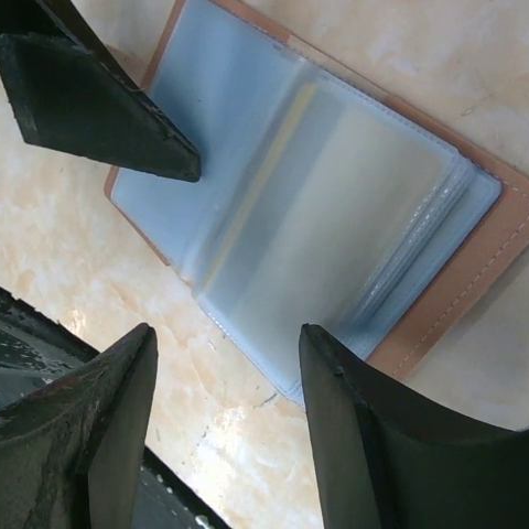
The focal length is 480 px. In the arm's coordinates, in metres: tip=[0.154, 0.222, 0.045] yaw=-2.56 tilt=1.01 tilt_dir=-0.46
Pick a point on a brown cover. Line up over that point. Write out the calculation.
Brown cover: at (519, 215)
Spot straight below the gripper: (275, 323)
Gap right in the picture ≈ 0.073 m
Gap up in the picture ≈ 0.037 m
Picture right, in the arm's axes = (cos(yaw), sin(yaw)) = (cos(-2.56), sin(-2.56)) = (-0.836, -0.549)
Picture up, in the arm's axes = (-sin(yaw), cos(yaw)) = (0.549, -0.836)
Move = gap right × picture right + gap up × picture up = 0.073 × (-0.836, -0.549) + 0.037 × (0.549, -0.836) = (-0.041, -0.071) m
Target = tip + move = (0.154, 0.222) + (-0.041, -0.071) = (0.113, 0.151) m
Length of the move = √((-0.041)² + (-0.071)²) = 0.082 m
Lined up to begin with (within 0.02 m)? 0.082 ≥ 0.02, so no
